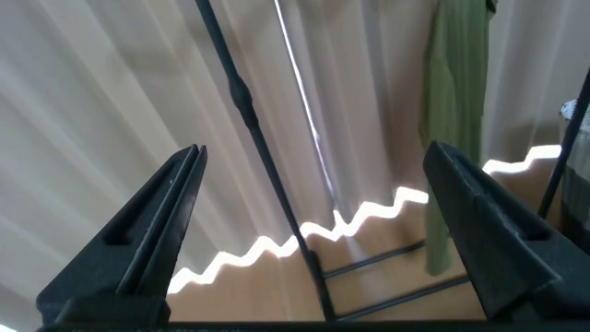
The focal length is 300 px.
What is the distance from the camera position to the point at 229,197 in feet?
3.36

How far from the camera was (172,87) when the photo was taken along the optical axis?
2.459ft

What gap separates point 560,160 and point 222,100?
917mm

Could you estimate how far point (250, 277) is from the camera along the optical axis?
1.17 metres

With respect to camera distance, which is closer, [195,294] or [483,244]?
[483,244]

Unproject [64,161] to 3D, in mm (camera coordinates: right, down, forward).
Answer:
(-623, -5, 811)

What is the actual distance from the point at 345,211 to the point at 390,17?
0.68m

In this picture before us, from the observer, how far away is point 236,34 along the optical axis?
732mm

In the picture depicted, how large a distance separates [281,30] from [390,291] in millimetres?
873

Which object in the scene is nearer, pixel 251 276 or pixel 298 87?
pixel 298 87

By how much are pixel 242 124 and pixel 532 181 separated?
1087 millimetres

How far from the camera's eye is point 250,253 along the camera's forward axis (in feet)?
4.05

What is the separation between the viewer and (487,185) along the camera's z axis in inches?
4.88

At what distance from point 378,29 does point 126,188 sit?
2.770 ft

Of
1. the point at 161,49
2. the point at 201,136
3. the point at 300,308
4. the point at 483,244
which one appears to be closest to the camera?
the point at 483,244

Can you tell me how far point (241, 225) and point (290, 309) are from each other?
0.34m

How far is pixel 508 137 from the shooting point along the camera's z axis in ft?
3.63

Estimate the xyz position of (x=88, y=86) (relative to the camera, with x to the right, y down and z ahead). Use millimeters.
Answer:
(-491, -187, 719)

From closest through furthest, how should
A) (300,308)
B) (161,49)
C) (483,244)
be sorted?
(483,244)
(161,49)
(300,308)

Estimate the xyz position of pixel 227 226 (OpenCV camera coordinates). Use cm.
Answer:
(-24.2, 23.0, 110.8)

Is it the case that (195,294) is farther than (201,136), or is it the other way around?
(195,294)

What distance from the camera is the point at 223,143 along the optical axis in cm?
86.6

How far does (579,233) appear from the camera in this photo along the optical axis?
33.42 inches
